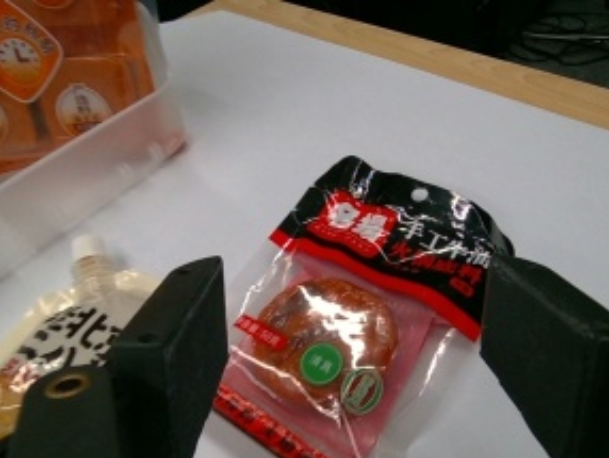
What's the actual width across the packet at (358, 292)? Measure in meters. 0.116 meters
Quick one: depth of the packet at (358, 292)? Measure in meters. 0.205 meters
